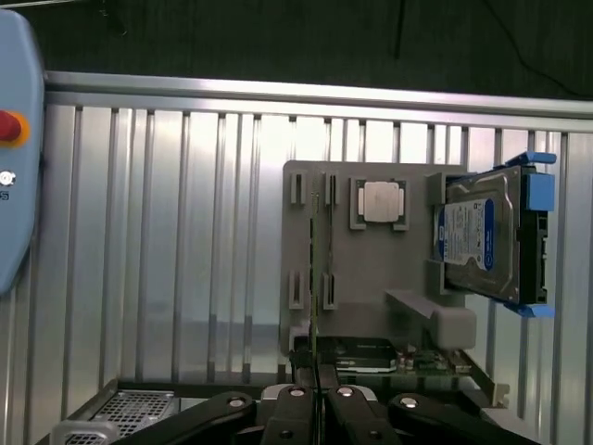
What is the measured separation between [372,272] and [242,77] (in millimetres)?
1040

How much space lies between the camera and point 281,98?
0.414 m

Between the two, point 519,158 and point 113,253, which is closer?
point 519,158

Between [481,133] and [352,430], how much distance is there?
0.421m

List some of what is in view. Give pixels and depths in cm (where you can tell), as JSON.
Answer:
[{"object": "hard drive", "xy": [483, 236], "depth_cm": 30.4}, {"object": "tray", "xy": [370, 269], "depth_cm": 40.3}, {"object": "ram", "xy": [316, 279]}]

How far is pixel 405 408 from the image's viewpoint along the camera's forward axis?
0.097 m

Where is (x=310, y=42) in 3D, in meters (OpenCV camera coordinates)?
(0.052, -0.639, 1.257)

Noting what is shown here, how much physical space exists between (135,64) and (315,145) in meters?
1.089

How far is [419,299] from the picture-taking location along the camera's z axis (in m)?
0.357

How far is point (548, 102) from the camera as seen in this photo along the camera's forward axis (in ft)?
1.380

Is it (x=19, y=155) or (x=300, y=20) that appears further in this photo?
(x=300, y=20)

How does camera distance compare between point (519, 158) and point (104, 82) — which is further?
point (104, 82)

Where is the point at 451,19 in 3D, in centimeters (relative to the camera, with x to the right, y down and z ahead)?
(55.9, -74.5, 129.4)

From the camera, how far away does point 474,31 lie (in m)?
1.299

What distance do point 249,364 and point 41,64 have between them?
1.284 feet

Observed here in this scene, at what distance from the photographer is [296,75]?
124.9 cm

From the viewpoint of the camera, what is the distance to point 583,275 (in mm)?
422

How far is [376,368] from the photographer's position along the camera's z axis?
330 mm
